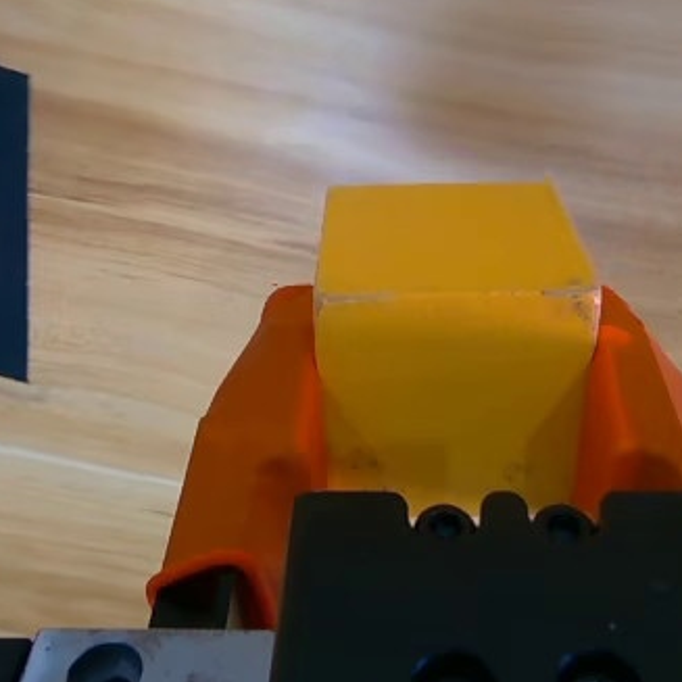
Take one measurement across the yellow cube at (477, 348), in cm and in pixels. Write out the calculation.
True size ≈ 3.9 cm
Opposite edges: (318, 348), (593, 348)
Size in the image = 593 - 318 = 275 px
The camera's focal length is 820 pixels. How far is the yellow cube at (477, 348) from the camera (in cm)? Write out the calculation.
Distance from the camera = focal length · true size / size in the image = 820 · 3.9 / 275 = 11.6 cm
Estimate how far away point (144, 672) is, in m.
0.077
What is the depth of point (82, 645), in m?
0.079
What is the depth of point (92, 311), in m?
0.253
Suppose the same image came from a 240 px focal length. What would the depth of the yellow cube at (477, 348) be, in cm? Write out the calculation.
Distance from the camera = focal length · true size / size in the image = 240 · 3.9 / 275 = 3.4 cm
